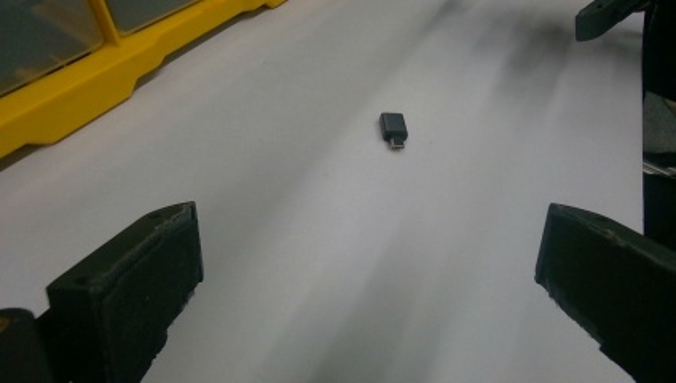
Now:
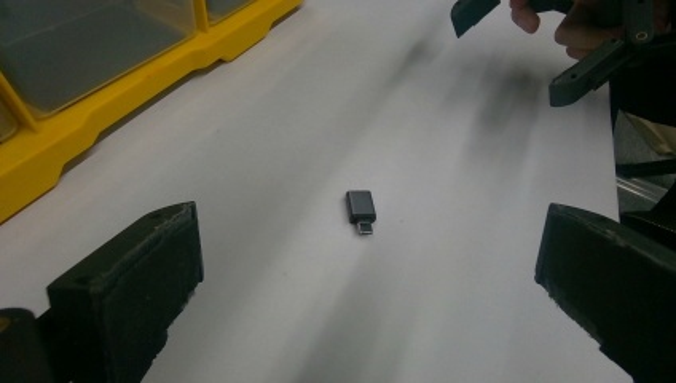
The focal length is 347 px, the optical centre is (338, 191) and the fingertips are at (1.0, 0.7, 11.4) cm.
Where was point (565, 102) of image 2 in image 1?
[591, 35]
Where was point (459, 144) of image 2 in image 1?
[488, 84]
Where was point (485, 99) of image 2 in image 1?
[515, 48]
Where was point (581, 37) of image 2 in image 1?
out of view
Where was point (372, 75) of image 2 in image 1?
[406, 24]
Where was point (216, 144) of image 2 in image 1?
[263, 73]
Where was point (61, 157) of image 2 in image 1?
[136, 71]
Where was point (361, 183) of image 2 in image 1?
[394, 110]
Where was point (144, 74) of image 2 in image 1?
[203, 7]
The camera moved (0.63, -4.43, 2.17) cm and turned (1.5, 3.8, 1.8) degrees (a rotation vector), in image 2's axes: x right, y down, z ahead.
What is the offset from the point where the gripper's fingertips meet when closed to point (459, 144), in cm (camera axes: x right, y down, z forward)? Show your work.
Same point in image 1: (488, 84)
Lens distortion: small
Corrected for the turn = (488, 84) rotated by (-1.5, -3.8, -1.8) degrees = (457, 92)
Disparity in y = 92 - 144 = -52 px
Pixels from centre = 92 - 191 = -99 px
Depth = (focal length × move down - pixels from centre × move ahead) / disparity = (347 × (-4.43) - (-99) × 2.17) / (-52) = (-1537.21 - (-214.83)) / (-52) = -1322.38 / (-52) = 25.4 cm
Right of the camera = (x - centre x) × depth / focal length = (459 - 338) × 25.4 / 347 = 8.9 cm
Down from the camera = (y - centre y) × depth / focal length = (144 - 191) × 25.4 / 347 = -3.4 cm
From the fingertips = (right, down, depth) - fingertips = (8.9, -3.4, 25.4) - (1.0, 0.7, 11.4) = (7.9, -4.1, 14.0) cm
Is that point where the fingertips would close? no
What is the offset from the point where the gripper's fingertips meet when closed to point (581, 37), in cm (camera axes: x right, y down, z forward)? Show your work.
Same point in image 1: out of view, so can't triangulate
Depth by eye ≈ 25.7 cm
Right of the camera ≈ 18.2 cm
Down from the camera ≈ -11.6 cm
From the fingertips = (right, down, depth) - fingertips = (18.2, -11.6, 25.7) - (1.0, 0.7, 11.4) = (17.2, -12.3, 14.3) cm
Is that point where the fingertips would close? no
